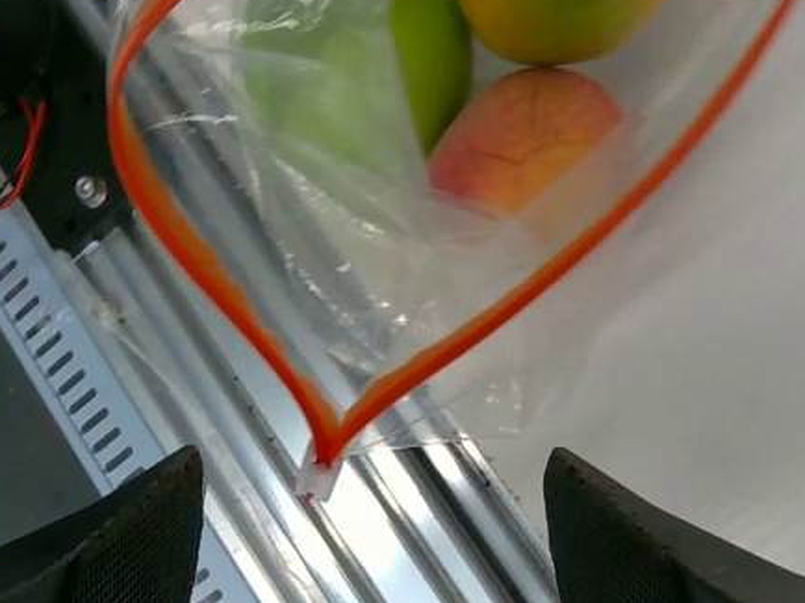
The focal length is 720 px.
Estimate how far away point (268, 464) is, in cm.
32.3
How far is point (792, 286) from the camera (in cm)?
26.0
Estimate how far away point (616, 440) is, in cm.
28.0
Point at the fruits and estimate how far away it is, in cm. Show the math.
Location: (533, 130)
Opposite edges: (445, 194), (593, 82)
Apparent size = sqrt((593 - 445)^2 + (194 - 82)^2) = 186 px
Physical size ≈ 6.4 cm
Depth = focal length * physical size / apparent size = 720 * 6.4 / 186 = 24.8 cm
